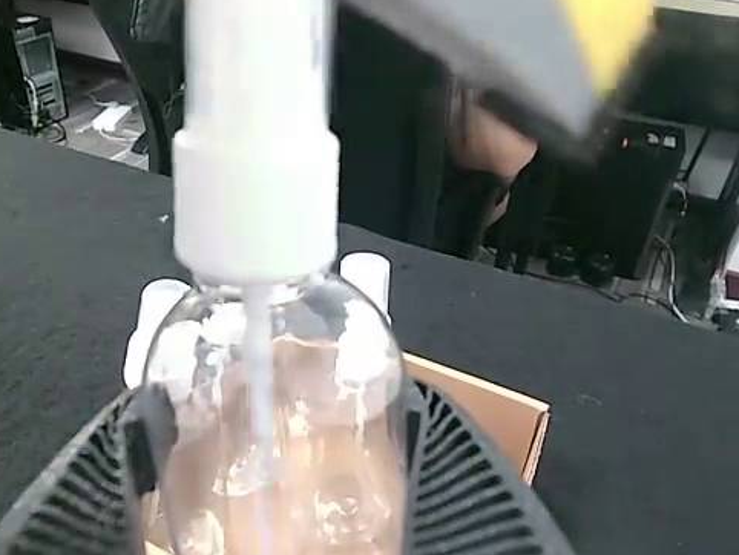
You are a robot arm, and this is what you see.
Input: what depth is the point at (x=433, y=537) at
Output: about 3.6 inches
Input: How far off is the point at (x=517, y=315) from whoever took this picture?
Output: about 17.4 inches
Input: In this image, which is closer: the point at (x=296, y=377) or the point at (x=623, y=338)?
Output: the point at (x=296, y=377)
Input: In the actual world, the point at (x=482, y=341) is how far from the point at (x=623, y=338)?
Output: about 3.4 inches
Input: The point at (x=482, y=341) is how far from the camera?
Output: about 16.6 inches
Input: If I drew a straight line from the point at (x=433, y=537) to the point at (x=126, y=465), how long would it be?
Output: about 1.8 inches
